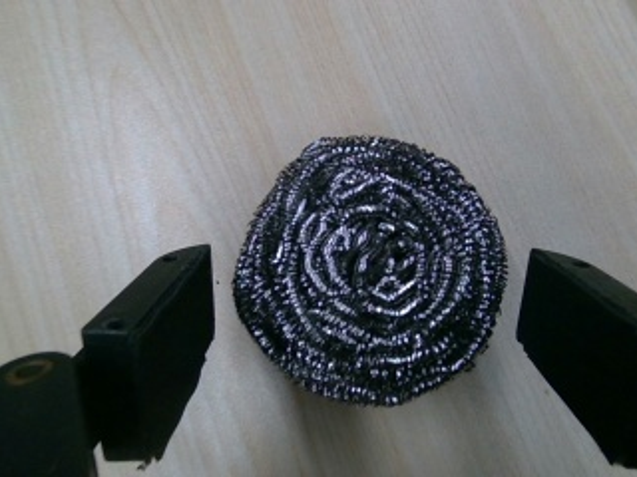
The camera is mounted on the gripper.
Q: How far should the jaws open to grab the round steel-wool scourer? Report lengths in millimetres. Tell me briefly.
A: Somewhere near 58 mm.
